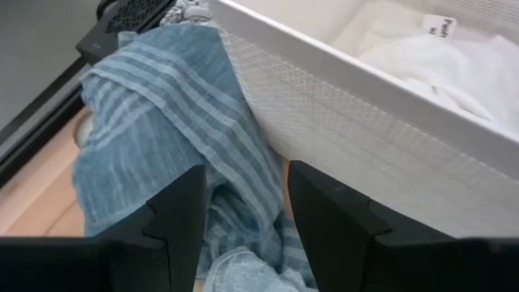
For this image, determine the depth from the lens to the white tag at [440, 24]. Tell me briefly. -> It's 37cm away.
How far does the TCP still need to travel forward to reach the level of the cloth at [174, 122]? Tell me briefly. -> Approximately 14cm.
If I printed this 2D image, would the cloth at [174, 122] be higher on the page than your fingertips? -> Yep.
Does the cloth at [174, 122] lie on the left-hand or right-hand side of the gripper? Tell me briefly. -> It's left for the cloth at [174, 122].
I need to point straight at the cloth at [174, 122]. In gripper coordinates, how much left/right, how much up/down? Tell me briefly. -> Move the gripper 5cm left and 3cm down.
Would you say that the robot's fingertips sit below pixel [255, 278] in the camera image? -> Nope.
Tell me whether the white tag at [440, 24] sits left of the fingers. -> nope
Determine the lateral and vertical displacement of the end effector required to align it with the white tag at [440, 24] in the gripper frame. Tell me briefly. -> Go 26cm right and 4cm up.
